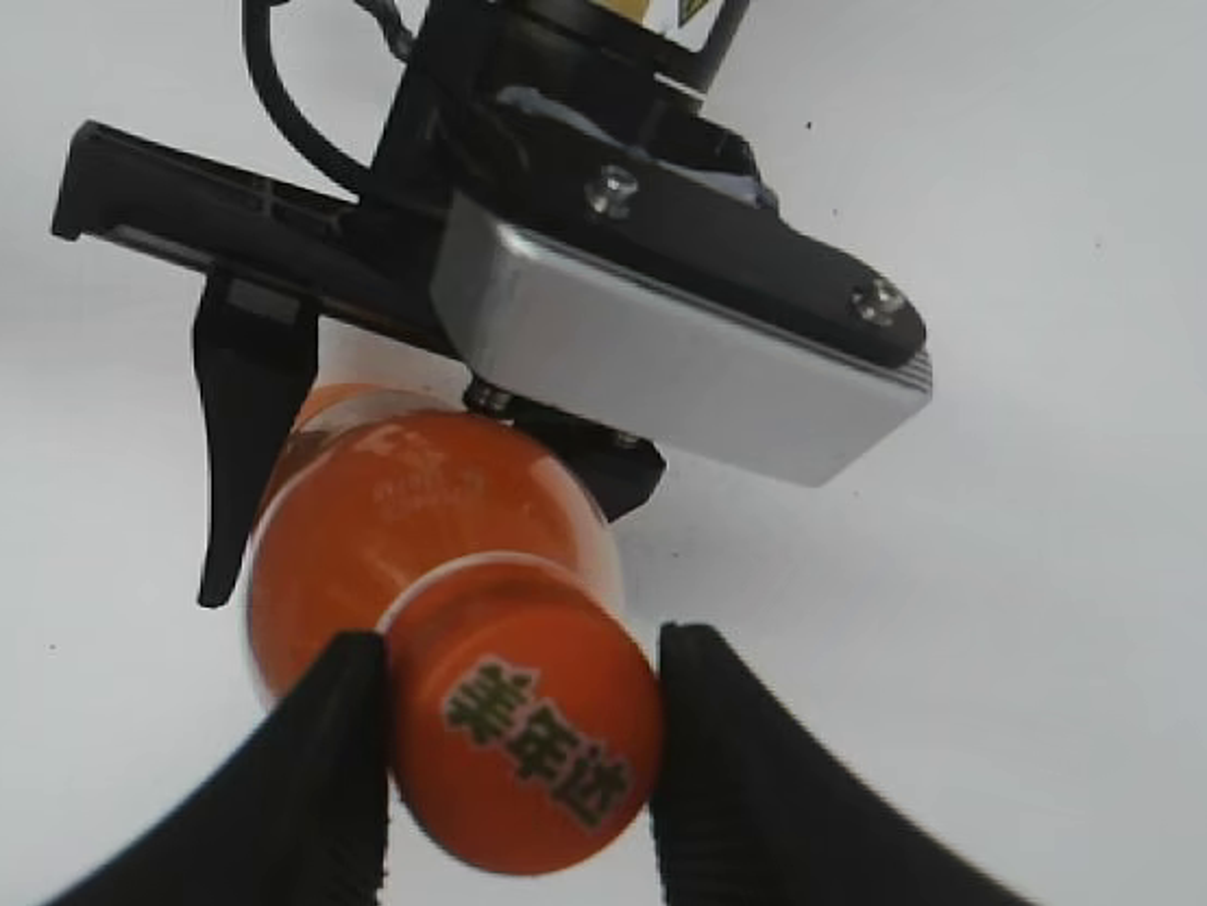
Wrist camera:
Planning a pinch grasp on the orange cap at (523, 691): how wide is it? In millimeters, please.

About 28 mm

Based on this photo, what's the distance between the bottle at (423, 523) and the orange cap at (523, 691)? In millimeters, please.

About 47 mm

